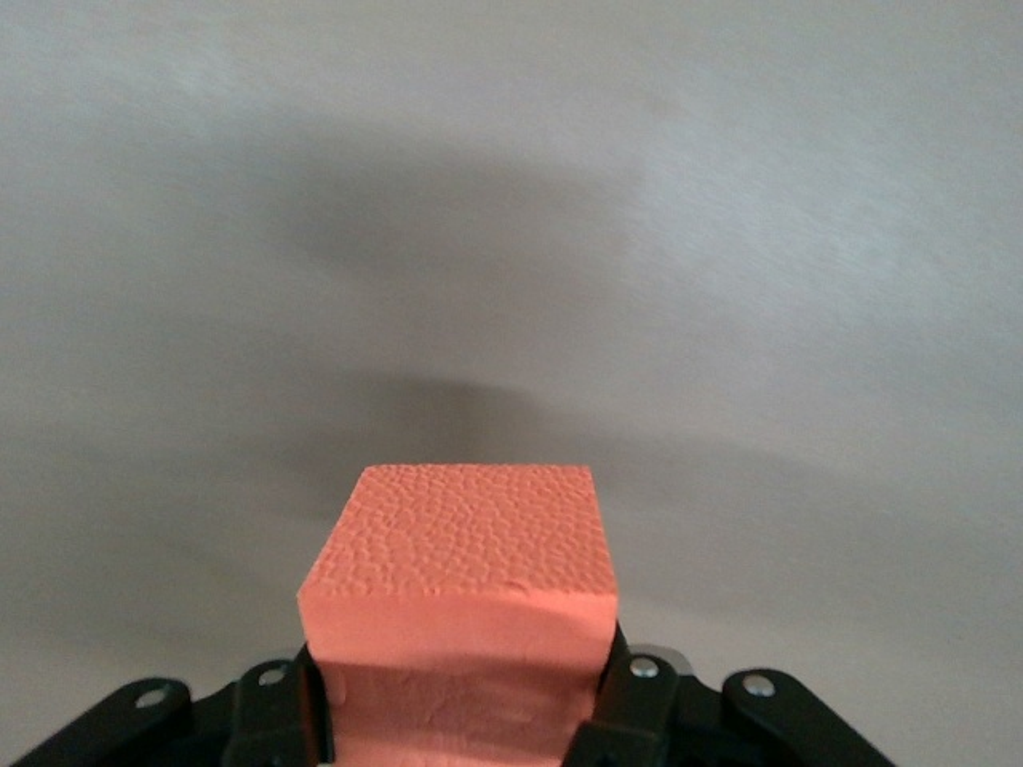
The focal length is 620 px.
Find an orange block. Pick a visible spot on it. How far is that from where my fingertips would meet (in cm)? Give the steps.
Where the fingertips would meet: pixel (474, 611), depth ≈ 16.4 cm
Orange block: pixel (459, 592), depth ≈ 11.7 cm
Forward = object depth − fingertip depth = 11.7 − 16.4 = -4.7 cm
Right of the fingertips ≈ 0.0 cm
Down from the fingertips ≈ -2.1 cm
Distance = √(forward² + right² + down²) = √((-4.7)² + 0.0² + (-2.1)²) = 5.1 cm
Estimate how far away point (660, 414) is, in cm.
24.2
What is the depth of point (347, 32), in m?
0.213
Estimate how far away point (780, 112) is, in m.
0.208
